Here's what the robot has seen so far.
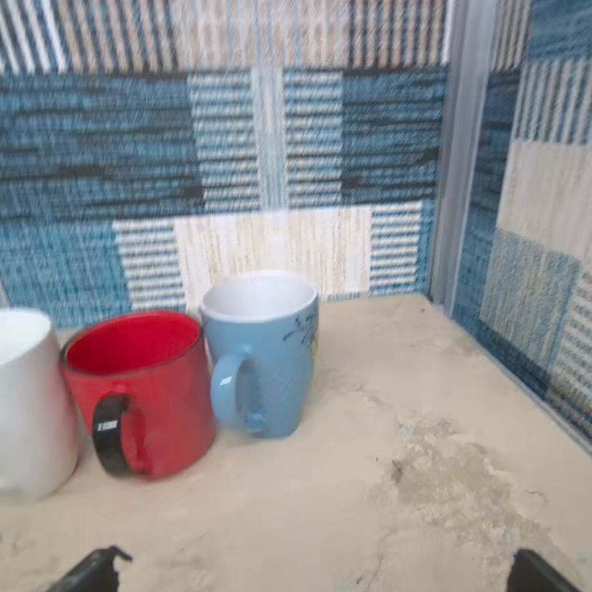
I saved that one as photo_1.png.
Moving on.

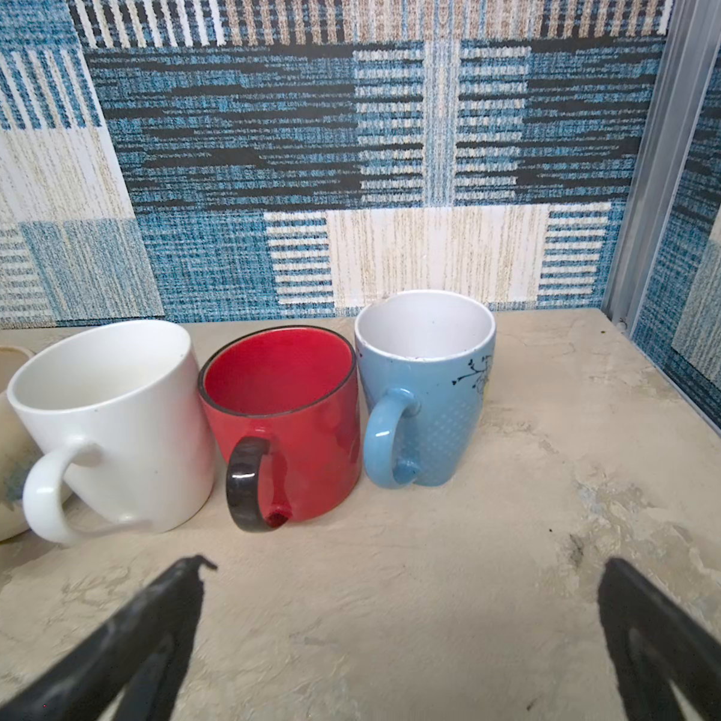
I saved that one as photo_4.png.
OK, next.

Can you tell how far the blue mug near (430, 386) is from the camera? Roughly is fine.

0.21 meters or so.

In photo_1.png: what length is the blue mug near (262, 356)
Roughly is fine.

Estimated 0.12 meters.

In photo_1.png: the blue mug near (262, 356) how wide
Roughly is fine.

0.07 meters wide.

